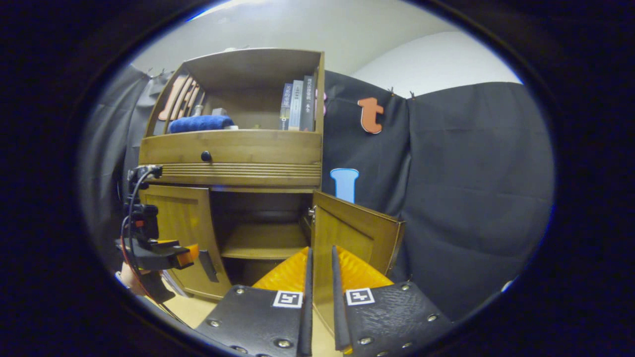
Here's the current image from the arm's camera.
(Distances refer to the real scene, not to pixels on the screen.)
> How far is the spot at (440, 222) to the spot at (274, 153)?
839 mm.
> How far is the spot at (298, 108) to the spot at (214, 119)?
266 mm.
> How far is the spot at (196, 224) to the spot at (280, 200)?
427 mm.
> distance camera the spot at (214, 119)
328 mm.
